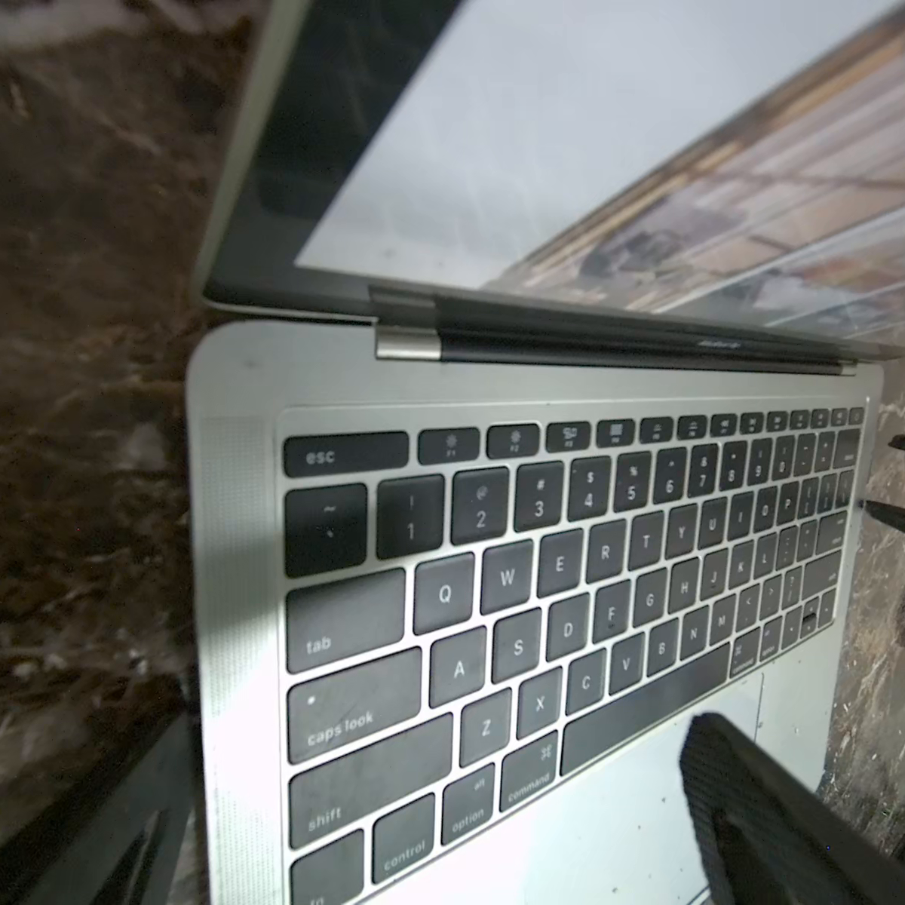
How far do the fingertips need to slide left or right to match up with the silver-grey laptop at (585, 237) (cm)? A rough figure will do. Right: 2 centimeters.
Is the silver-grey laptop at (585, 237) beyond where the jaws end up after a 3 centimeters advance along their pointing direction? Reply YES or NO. NO.
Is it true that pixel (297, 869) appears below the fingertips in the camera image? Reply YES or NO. YES.
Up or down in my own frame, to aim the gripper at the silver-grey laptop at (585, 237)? Up.
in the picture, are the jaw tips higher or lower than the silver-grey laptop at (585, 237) Lower.
